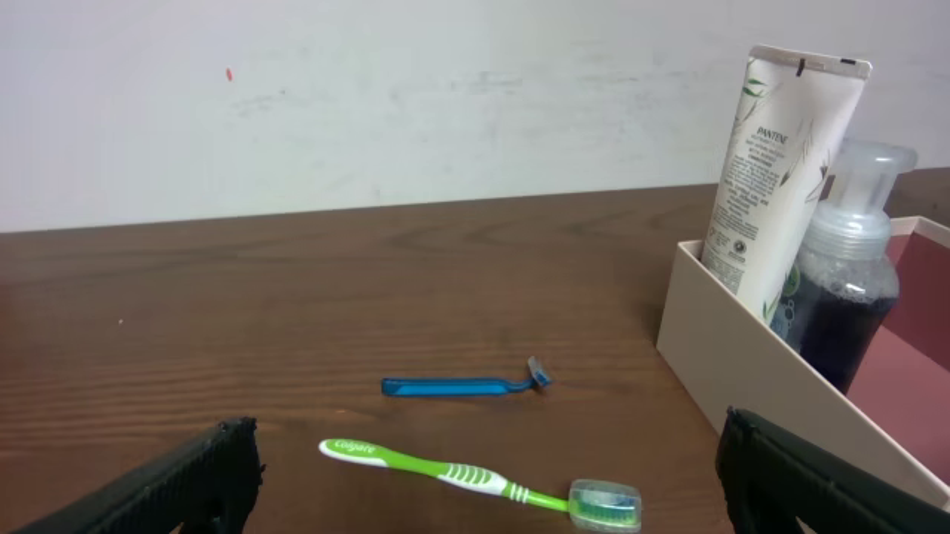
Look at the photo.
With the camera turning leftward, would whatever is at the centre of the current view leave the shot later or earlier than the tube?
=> Later.
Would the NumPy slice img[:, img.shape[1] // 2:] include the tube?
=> Yes.
